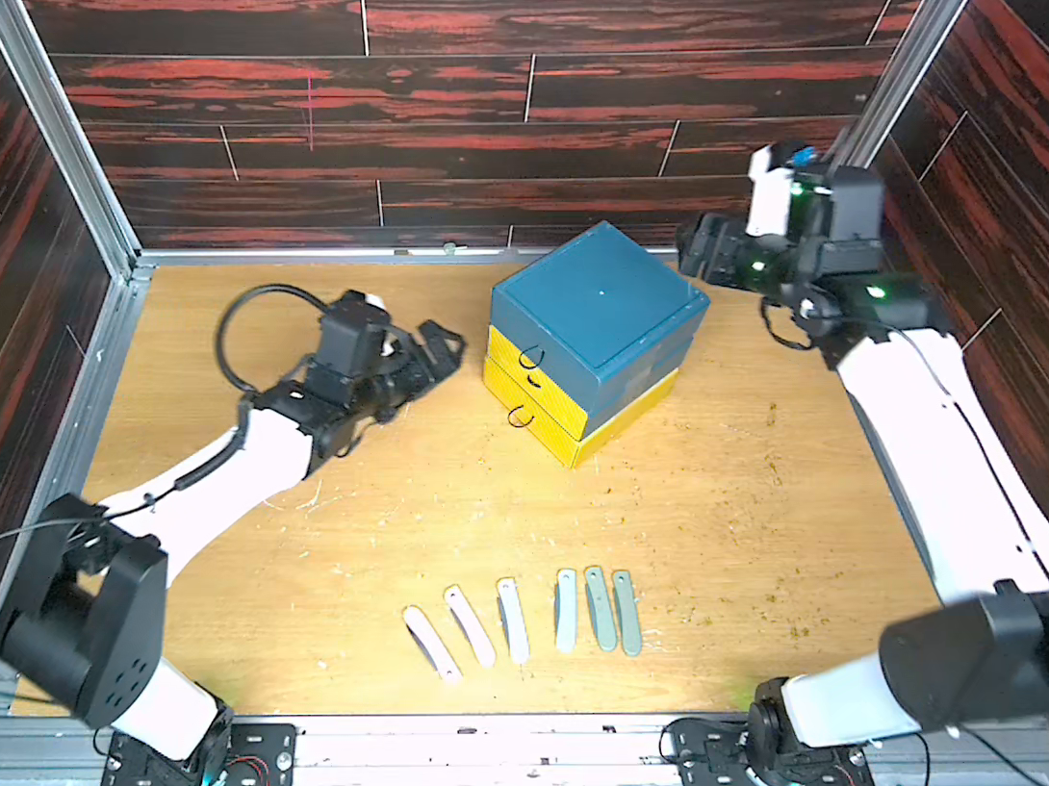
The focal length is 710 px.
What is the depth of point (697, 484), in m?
0.966
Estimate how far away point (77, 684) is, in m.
0.438
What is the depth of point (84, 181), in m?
1.099
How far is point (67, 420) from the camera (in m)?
1.086
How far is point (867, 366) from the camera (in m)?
0.509
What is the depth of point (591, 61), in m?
0.967
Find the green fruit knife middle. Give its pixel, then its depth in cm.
(597, 597), 85.8 cm
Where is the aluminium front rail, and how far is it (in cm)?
(399, 778), 74.6 cm
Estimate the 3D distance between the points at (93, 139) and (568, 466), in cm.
86.1
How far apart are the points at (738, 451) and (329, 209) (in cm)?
73.8
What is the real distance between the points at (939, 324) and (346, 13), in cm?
73.9
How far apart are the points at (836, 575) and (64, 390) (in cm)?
112.1
